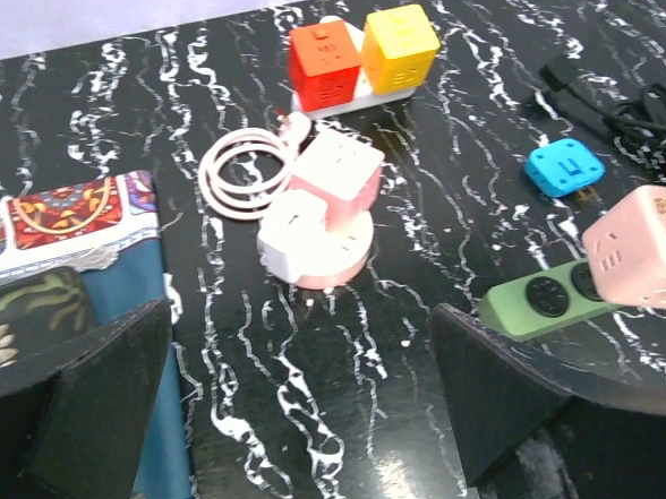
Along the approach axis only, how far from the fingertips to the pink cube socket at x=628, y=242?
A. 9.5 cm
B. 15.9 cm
A.
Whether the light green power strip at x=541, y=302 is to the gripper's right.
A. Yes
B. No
A.
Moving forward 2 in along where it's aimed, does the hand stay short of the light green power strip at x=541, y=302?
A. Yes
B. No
A.
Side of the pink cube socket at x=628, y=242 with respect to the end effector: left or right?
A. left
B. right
B.
